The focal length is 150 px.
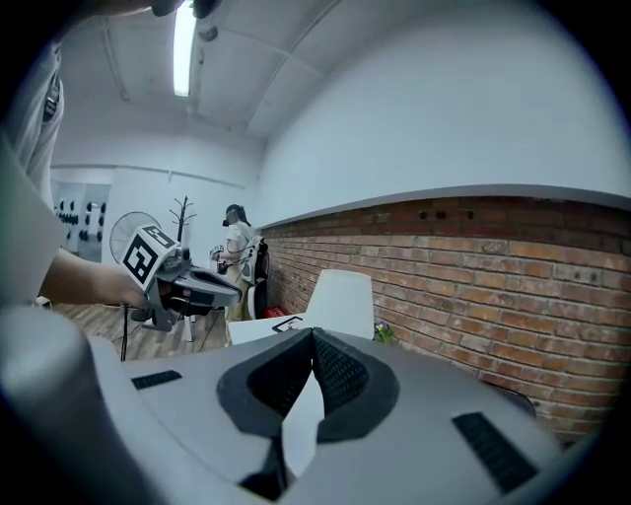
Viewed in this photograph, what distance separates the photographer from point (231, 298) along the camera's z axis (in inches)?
8.07

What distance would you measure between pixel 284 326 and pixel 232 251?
82.6 cm

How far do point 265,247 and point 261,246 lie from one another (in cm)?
5.7

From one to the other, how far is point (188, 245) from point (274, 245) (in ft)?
4.272

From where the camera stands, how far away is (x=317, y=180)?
95.1 cm

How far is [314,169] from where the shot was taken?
1005mm

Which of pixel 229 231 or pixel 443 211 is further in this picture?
pixel 229 231

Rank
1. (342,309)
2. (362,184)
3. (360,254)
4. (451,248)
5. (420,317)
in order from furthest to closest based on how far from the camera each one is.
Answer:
(360,254), (362,184), (420,317), (451,248), (342,309)

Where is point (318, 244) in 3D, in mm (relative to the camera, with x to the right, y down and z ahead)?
(31, -77, 1110)

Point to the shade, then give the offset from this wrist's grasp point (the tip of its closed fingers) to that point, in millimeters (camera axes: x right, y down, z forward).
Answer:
[341,293], offset (77, 49, 271)

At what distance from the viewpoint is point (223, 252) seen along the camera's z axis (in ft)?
3.924

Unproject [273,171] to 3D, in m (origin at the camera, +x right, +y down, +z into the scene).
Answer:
(-0.532, -1.076, 1.744)

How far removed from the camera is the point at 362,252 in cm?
80.1

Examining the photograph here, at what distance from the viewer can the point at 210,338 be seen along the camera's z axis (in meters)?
1.391

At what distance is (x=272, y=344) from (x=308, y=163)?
126.7 cm

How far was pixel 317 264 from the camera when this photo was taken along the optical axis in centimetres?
109.6

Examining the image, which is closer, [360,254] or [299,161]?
[360,254]

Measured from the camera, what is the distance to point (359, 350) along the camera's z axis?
0.076 metres
